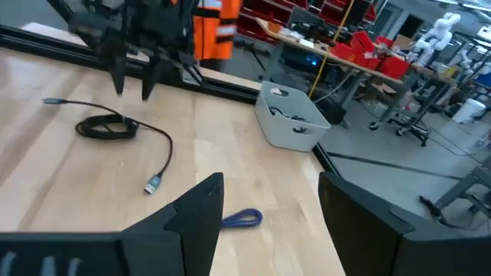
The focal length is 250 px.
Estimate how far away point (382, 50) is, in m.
2.889
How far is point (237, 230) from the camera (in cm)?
35.4
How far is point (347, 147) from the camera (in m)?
2.754
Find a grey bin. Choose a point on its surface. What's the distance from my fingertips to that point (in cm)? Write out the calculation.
Where the fingertips would meet: at (270, 181), depth ≈ 10.9 cm
Grey bin: at (294, 103), depth ≈ 71.3 cm
Ahead = object depth - fingertip depth = 71.3 - 10.9 = 60.4 cm
Right of the fingertips ≈ 12.6 cm
Down from the fingertips ≈ -12.1 cm
Straight-line distance = sqrt(ahead^2 + right^2 + down^2) = sqrt(60.4^2 + 12.6^2 + (-12.1)^2) = 62.9 cm
